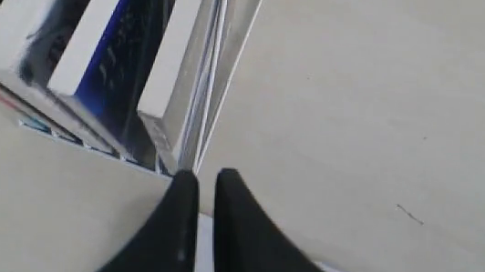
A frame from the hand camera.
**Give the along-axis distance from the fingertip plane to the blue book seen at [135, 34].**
12.4 cm.

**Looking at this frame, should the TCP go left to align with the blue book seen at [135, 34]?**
Yes.

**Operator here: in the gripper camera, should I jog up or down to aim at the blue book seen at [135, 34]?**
Up.

